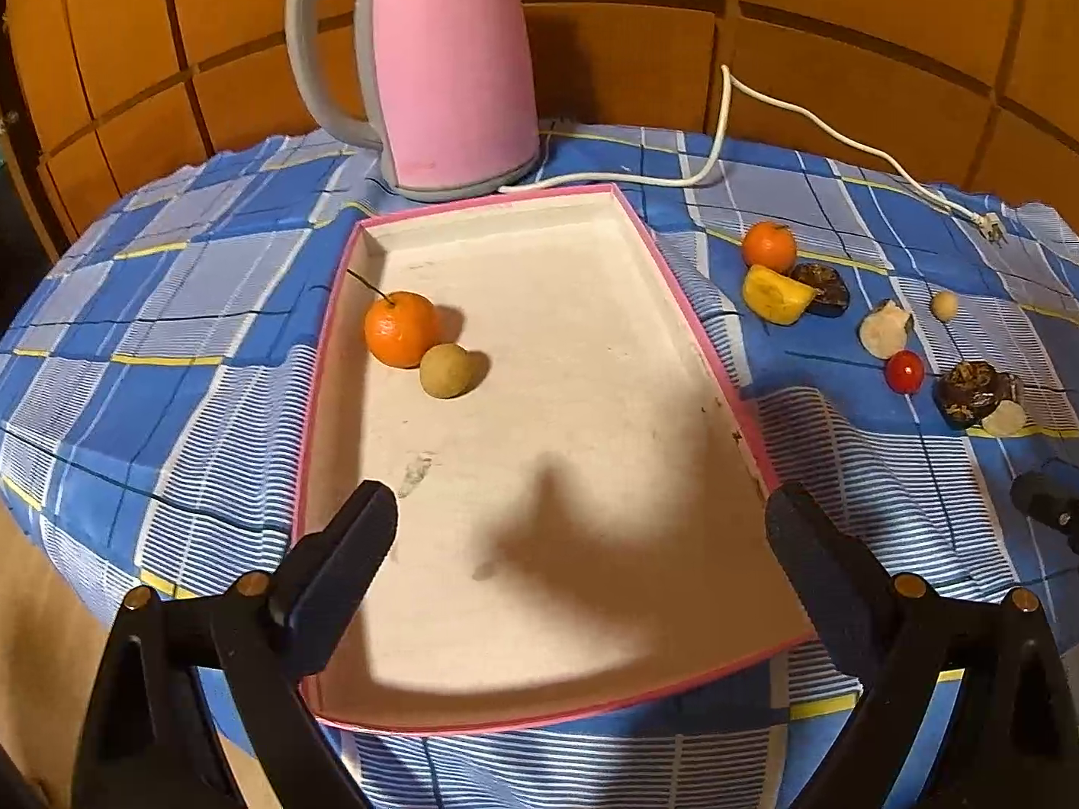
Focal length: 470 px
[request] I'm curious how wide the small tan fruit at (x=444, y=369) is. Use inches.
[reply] 1.1 inches
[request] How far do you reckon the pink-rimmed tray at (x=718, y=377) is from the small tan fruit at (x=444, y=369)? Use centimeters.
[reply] 12.7 centimeters
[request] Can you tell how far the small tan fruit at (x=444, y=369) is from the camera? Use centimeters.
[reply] 21.6 centimeters
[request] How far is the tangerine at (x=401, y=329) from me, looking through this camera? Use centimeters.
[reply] 22.2 centimeters
